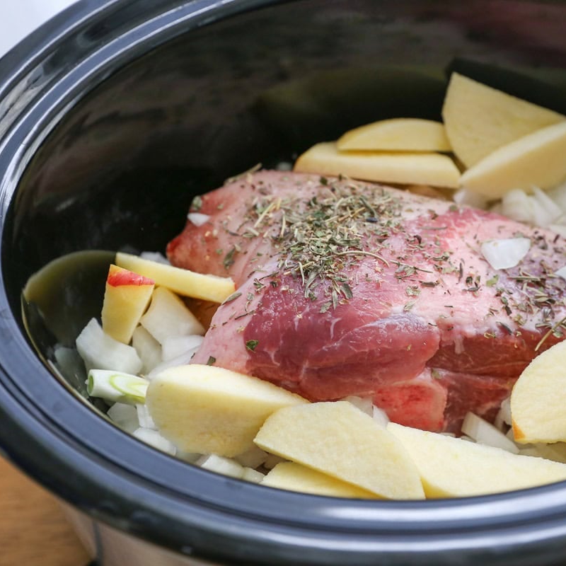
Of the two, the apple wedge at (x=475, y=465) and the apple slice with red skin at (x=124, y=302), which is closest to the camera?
the apple wedge
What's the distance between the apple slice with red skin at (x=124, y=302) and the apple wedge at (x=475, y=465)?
around 14.4 cm
